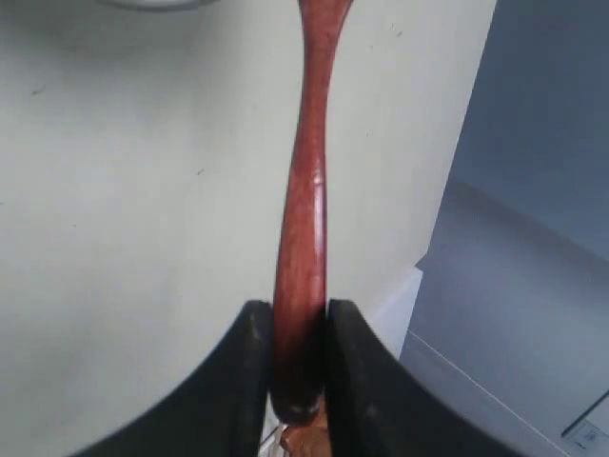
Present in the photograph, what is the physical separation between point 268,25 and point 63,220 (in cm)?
15.6

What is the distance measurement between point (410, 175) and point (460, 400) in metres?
1.037

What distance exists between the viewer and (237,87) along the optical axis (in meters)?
0.281

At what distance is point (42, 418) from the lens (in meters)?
0.294

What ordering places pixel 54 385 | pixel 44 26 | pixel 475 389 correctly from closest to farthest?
pixel 44 26, pixel 54 385, pixel 475 389

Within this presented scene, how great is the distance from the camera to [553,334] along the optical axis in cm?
104.4

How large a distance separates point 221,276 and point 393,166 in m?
0.242

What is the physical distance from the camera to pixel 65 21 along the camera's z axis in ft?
0.627

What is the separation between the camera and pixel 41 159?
8.34 inches

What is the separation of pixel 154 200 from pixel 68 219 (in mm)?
49

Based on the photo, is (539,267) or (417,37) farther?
(539,267)

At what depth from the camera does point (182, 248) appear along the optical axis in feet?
1.029

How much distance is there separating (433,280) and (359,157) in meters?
0.842

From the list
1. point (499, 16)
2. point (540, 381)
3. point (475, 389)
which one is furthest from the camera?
point (475, 389)

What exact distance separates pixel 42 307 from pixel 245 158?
5.82 inches

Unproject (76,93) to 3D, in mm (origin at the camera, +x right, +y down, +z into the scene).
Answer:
(-100, -51, 209)

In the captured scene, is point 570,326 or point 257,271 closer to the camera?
point 257,271

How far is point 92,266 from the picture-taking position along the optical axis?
10.40 inches

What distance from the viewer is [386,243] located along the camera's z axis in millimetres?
625

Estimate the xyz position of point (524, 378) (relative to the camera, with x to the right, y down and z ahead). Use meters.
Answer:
(0.542, 0.414, 1.159)

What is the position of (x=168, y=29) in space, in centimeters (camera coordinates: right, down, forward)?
(-6.5, -8.7, 22.8)

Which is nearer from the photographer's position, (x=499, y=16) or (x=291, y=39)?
(x=291, y=39)

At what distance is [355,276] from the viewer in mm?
599
